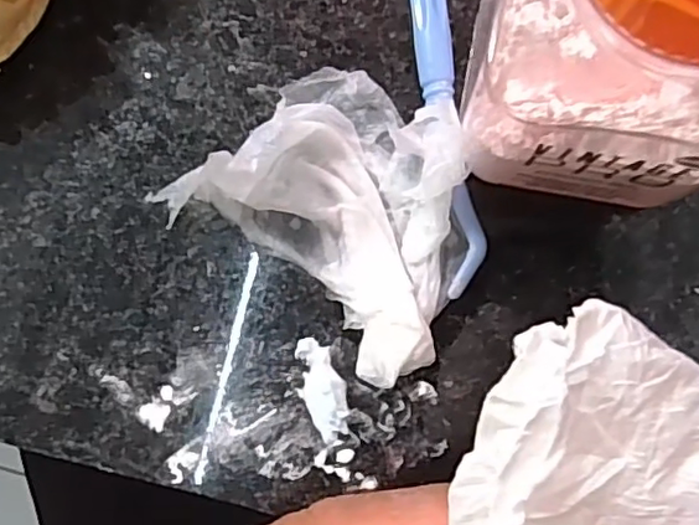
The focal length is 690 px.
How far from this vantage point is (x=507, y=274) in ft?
0.422

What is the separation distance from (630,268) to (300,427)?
0.067 meters

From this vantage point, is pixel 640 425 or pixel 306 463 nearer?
pixel 640 425

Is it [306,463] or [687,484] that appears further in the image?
[306,463]

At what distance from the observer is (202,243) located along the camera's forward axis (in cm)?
13.2

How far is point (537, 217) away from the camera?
12.9 cm

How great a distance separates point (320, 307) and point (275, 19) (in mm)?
56

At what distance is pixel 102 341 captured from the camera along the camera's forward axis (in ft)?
0.434

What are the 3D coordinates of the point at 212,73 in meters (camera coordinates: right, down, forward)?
(-0.026, -0.036, 0.134)

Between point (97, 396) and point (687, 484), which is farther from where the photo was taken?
point (97, 396)

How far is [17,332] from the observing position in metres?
0.133

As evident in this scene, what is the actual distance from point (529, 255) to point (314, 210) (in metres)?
0.041

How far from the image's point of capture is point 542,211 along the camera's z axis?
0.129 metres

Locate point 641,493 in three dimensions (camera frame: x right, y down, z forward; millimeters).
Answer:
(37, 29, 88)

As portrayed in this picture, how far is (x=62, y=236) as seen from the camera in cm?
13.4

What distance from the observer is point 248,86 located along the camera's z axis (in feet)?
0.438

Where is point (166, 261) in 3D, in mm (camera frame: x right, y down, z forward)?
(-35, 0, 132)

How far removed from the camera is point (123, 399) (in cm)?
13.1

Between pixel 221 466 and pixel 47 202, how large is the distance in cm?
6.0

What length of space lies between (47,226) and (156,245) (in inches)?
0.85

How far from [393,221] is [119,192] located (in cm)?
5.3
